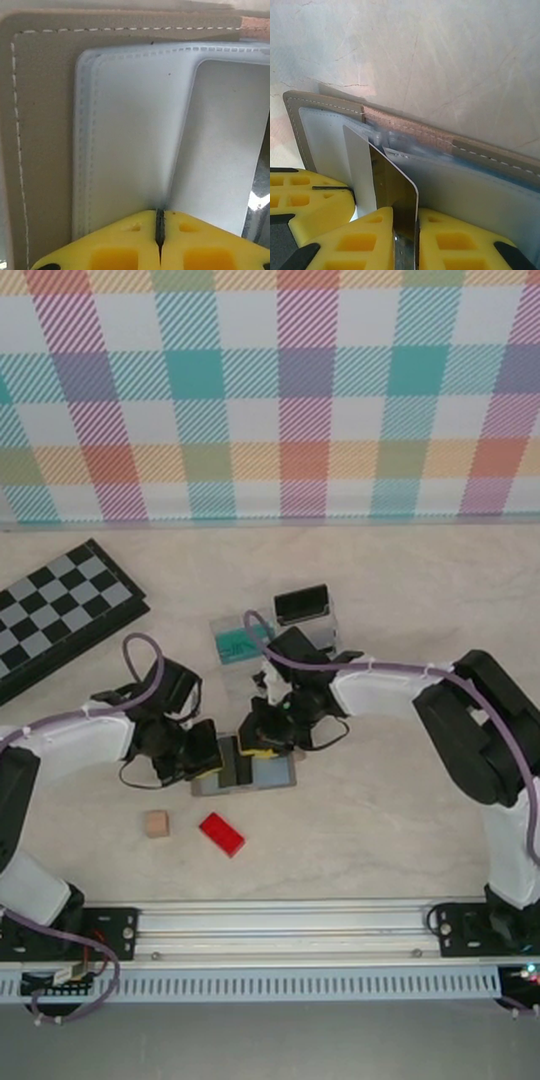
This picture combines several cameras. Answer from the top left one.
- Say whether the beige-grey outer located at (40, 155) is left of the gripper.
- yes
